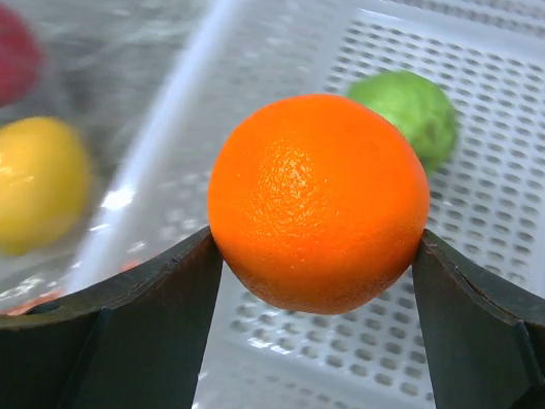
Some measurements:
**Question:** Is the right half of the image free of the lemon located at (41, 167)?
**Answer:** Yes

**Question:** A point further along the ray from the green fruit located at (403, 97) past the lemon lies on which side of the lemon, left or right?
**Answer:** Left

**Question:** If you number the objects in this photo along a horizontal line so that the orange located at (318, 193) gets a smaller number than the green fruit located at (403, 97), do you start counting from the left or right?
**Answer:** Left

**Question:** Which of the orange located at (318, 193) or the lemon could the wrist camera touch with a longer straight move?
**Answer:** The lemon

